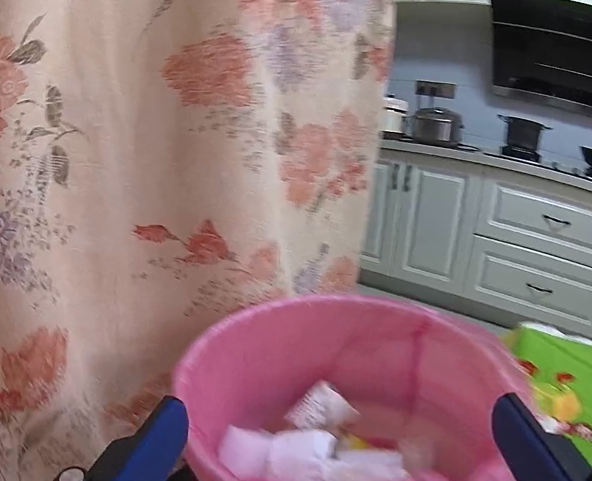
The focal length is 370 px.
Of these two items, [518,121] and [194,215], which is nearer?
[194,215]

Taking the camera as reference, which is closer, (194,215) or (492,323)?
(194,215)

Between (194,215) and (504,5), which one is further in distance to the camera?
(504,5)

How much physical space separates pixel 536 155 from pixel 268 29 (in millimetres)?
1686

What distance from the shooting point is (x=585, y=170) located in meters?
1.46

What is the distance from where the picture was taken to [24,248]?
19.1 centimetres

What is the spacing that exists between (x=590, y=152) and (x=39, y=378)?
6.604ft

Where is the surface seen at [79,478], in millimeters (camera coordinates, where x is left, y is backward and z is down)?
(52, -61, 51)

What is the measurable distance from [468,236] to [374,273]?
55.9 centimetres

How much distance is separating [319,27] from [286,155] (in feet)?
0.58

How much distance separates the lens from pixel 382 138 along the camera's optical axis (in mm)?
1843

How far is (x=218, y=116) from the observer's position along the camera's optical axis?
0.31 m

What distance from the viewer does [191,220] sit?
32.7 cm

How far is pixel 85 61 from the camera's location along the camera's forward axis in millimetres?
227

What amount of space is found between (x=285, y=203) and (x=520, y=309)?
1.52m

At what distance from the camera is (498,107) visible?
5.981 feet

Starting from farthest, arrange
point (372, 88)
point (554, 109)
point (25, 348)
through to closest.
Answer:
point (554, 109) → point (372, 88) → point (25, 348)

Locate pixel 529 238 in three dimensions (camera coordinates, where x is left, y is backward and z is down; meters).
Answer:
(-1.024, -1.415, -0.040)

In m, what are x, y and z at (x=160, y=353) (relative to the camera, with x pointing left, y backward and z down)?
(0.138, -0.343, 0.108)

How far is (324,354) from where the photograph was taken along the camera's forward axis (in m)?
0.35

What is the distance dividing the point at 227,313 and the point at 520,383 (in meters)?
0.27

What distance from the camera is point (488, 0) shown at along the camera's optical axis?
142.2 cm

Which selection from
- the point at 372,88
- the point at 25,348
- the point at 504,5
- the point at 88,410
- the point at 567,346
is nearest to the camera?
the point at 25,348
